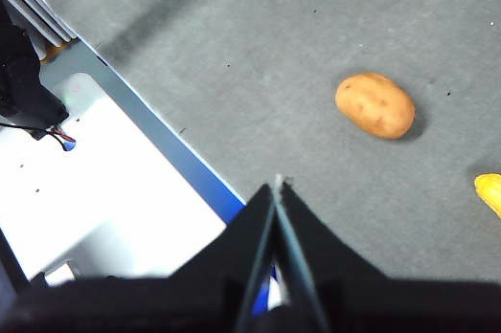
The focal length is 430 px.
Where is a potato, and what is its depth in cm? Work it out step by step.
Position in the image: (368, 97)
Opposite edges: (345, 79), (408, 129)
Size in the image = sqrt((408 - 345)**2 + (129 - 79)**2) = 80 px
True size ~ 8.8 cm
Depth = focal length * true size / size in the image = 430 * 8.8 / 80 = 47.3 cm
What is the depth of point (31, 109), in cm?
54.0
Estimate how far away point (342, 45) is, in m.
0.57
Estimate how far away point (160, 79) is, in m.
0.60
